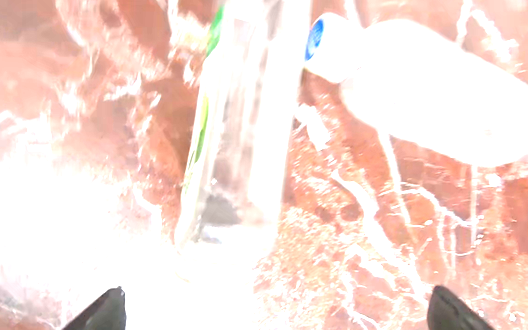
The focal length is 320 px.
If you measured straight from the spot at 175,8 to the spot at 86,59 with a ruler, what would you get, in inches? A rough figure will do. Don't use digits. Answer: Two inches.
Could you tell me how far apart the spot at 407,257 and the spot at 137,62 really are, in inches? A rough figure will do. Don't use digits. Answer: Nine inches.
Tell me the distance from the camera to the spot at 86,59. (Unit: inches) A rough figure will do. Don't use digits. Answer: Seven inches.
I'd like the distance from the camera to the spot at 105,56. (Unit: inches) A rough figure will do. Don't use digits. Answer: Seven inches.
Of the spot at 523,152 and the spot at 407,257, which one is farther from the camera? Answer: The spot at 407,257.
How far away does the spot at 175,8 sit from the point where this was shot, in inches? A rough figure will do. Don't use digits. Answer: Seven inches.
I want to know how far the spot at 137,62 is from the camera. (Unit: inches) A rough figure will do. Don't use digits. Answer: Seven inches.
